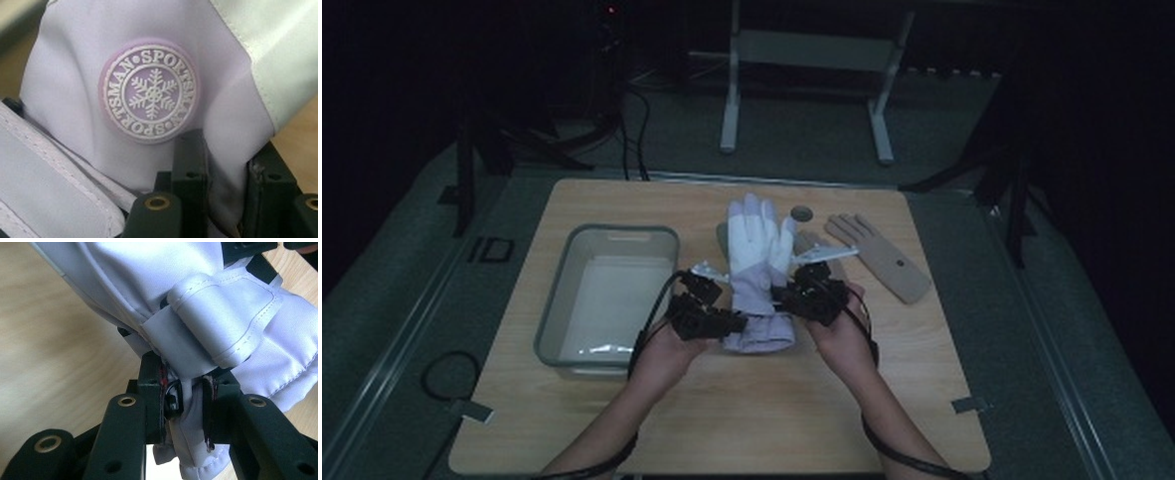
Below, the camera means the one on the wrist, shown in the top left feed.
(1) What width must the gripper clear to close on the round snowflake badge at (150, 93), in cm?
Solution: 2.6 centimetres wide.
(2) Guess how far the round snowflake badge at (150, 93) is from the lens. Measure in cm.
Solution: Estimated at 8.4 centimetres.
